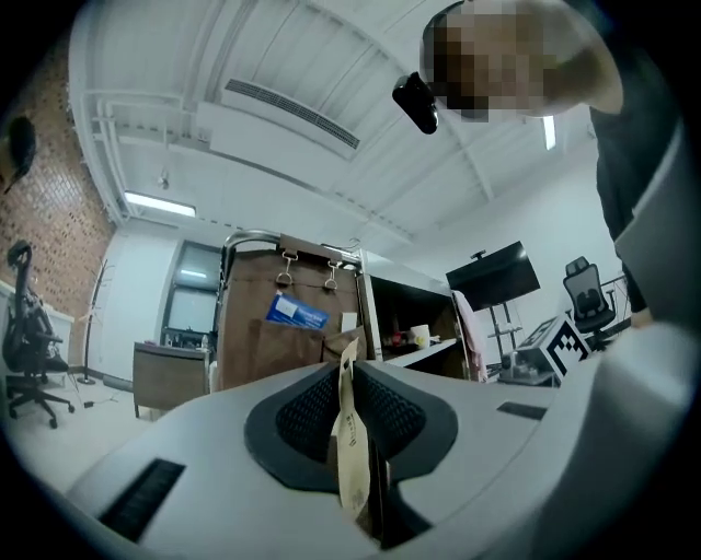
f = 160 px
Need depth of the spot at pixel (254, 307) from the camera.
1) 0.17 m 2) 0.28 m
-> 2
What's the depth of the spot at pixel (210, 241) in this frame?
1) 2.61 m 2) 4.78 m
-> 1
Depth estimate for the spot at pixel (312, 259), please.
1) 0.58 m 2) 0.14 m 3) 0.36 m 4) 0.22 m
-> 3
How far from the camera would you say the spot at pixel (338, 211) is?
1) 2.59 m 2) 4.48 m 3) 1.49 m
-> 1
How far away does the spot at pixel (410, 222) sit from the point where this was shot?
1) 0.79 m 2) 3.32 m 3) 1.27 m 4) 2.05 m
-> 2
